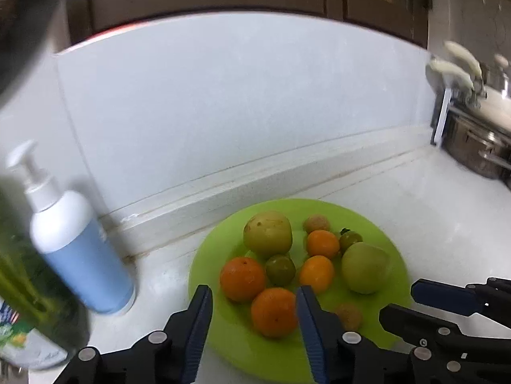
What's the minimum gripper opening that fits around the yellow-green fruit at (267,232), in millimetres?
48 mm
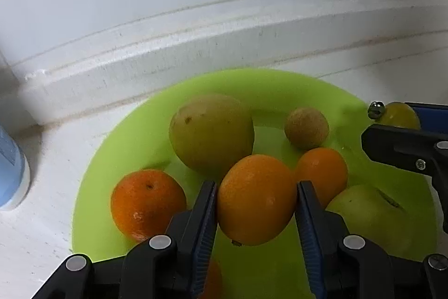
What's the minimum gripper opening that fits around the round orange at (255,204), in millimetres?
30 mm
